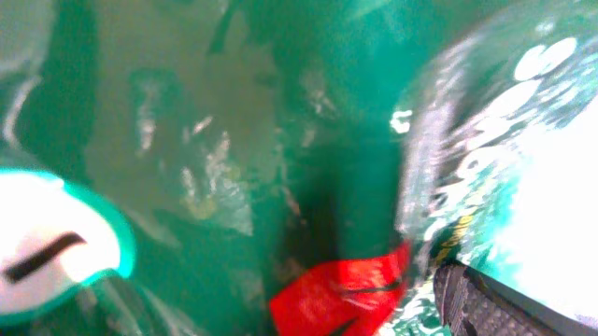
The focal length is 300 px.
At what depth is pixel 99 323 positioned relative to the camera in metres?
0.071

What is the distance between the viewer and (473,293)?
80 millimetres

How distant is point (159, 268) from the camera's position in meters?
0.088

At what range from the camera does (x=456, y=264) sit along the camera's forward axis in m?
0.091
